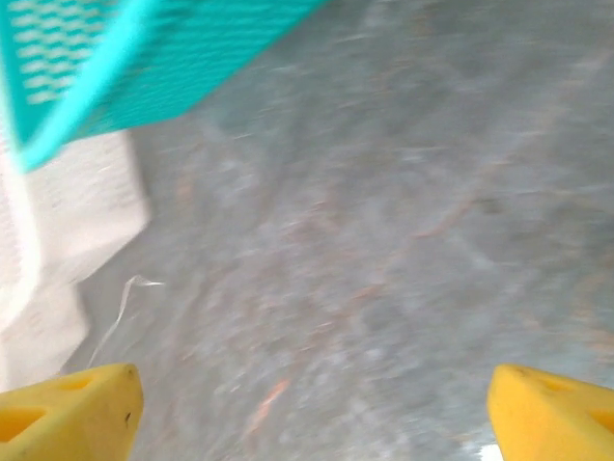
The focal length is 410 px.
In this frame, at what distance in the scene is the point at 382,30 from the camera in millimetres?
184

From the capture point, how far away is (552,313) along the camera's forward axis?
0.150 meters

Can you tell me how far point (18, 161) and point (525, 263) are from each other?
28.7 centimetres

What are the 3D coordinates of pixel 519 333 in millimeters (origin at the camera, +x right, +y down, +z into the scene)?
(84, 41, 159)

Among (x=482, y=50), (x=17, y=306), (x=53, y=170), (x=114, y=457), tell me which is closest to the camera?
(x=114, y=457)

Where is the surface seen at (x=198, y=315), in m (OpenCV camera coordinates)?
(-0.089, 0.070, 0.335)

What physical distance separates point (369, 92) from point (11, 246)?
1.528ft

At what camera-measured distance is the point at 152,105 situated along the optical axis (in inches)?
9.65

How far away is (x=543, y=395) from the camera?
73 millimetres

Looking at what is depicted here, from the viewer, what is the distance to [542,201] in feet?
0.482

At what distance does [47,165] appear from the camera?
11.63 inches

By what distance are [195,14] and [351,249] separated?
0.420 ft

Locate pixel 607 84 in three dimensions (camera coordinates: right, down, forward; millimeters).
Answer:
(98, -48, 129)

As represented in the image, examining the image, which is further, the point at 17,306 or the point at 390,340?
the point at 17,306

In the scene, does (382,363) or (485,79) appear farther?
(382,363)

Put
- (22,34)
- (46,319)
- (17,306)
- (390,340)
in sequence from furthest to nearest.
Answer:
(46,319) > (17,306) > (22,34) > (390,340)

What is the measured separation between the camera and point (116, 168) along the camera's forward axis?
1.160 ft

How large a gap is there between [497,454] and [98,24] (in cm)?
35.9

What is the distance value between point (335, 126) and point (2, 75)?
219mm

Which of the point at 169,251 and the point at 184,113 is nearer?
the point at 184,113

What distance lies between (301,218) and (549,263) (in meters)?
0.130

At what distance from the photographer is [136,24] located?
0.416 ft

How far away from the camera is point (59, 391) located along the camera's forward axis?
77mm
